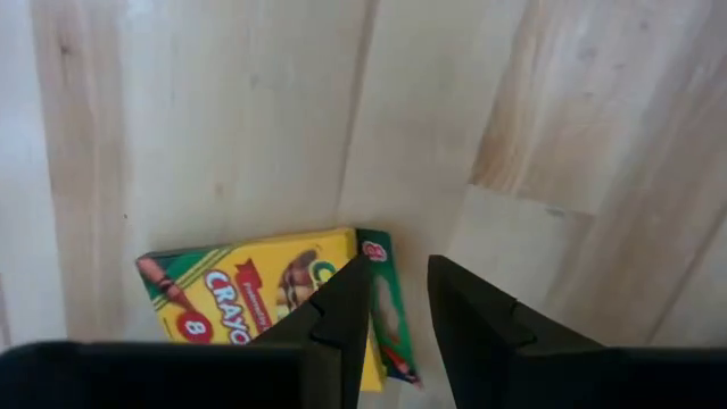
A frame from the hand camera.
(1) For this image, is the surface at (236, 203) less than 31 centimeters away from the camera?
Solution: Yes
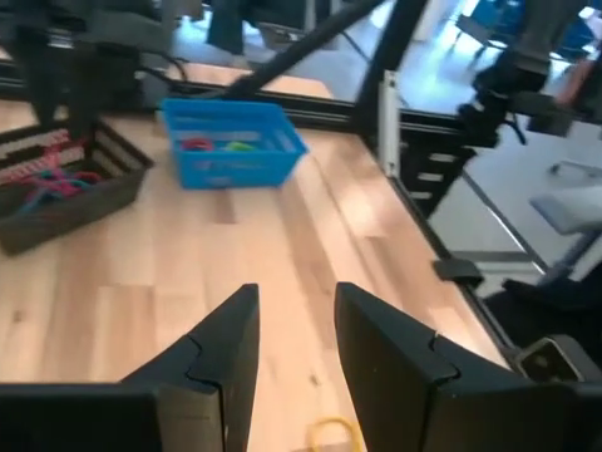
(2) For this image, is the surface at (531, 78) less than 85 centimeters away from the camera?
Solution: Yes
